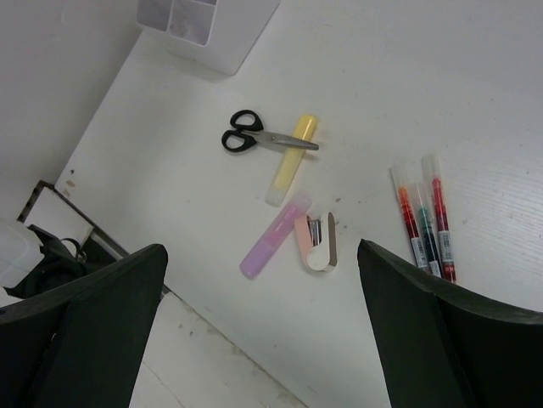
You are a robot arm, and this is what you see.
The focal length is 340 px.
Q: Would an arrow drawn from the gripper pointing toward the yellow highlighter at pixel <304, 131> aim to the left or right?
A: Right.
Q: After mirroring the image left-to-right, which would appear higher, the pink highlighter at pixel <270, 241> or the yellow highlighter at pixel <304, 131>?
A: The yellow highlighter.
